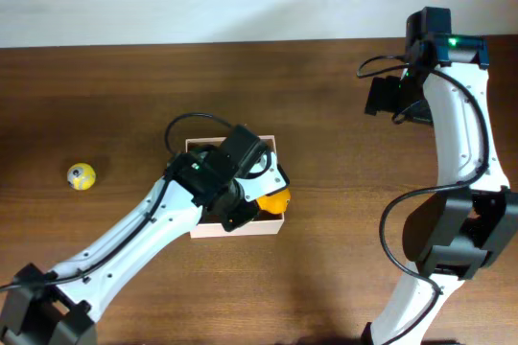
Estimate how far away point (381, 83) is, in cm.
79.0
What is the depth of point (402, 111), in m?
0.75
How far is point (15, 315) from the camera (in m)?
0.43
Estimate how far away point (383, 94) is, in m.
0.77
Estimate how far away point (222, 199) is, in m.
0.54
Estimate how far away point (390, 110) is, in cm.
75.6
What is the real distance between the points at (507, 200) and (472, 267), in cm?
10.2
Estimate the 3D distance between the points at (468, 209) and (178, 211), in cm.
31.9
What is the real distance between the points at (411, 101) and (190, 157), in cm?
39.5
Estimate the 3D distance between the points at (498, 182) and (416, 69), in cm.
20.2
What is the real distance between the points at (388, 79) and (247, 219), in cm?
35.8
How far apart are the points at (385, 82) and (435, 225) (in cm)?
35.1
